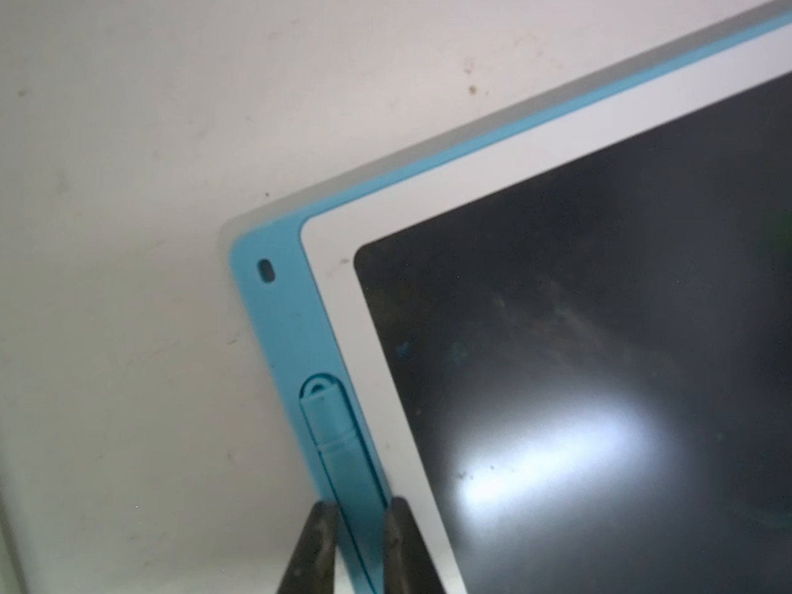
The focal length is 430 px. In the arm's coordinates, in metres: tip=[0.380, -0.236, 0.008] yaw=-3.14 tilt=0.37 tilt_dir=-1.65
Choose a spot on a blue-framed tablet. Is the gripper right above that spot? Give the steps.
Blue-framed tablet: at (616, 325)
Spot straight below the gripper: (362, 521)
Gap right in the picture ≈ 0.056 m
Gap up in the picture ≈ 0.041 m
Picture right, in the arm's axes = (cos(yaw), sin(yaw)) = (cos(-3.14), sin(-3.14)) = (-1.000, -0.002)
Picture up, in the arm's axes = (-sin(yaw), cos(yaw)) = (0.002, -1.000)
Move = gap right * picture right + gap up * picture up = 0.056 * (-1.000, -0.002) + 0.041 * (0.002, -1.000) = (-0.056, -0.041) m
Target = tip + move = (0.380, -0.236) + (-0.056, -0.041) = (0.324, -0.277) m
Distance to move = sqrt((-0.056)^2 + (-0.041)^2) = 0.069 m
Lined up (within 0.02 m)? 0.069 >= 0.02, so no
